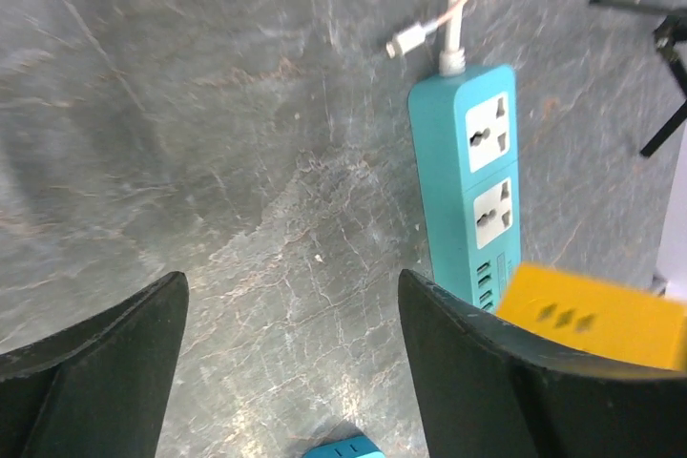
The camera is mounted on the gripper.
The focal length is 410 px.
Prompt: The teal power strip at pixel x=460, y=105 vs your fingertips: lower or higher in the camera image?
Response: Higher.

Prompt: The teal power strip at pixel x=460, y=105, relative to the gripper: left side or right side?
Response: Right.

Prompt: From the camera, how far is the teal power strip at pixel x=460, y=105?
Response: About 0.203 m.

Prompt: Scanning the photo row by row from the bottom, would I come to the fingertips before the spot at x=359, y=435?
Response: No.

